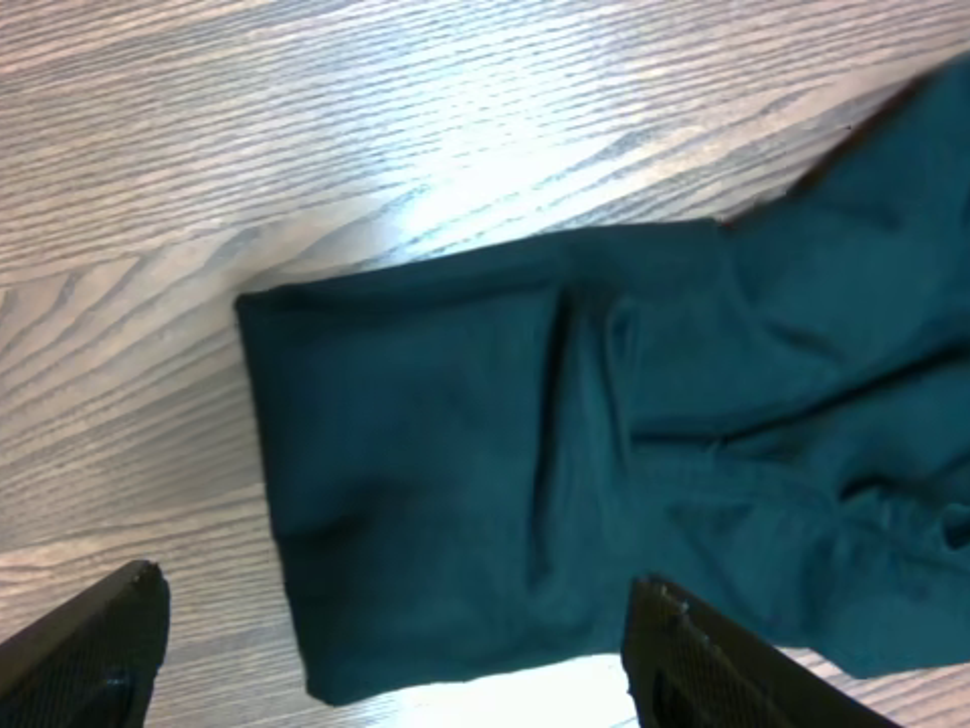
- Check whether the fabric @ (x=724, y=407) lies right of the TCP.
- Yes
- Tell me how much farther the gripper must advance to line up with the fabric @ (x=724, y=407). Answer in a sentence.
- Looking down the gripper's axis, the fingertips are behind the fabric @ (x=724, y=407) by 201 millimeters.
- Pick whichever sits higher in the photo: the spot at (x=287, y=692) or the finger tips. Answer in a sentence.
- The finger tips are higher in the photo.
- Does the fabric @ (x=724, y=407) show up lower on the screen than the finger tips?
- No.
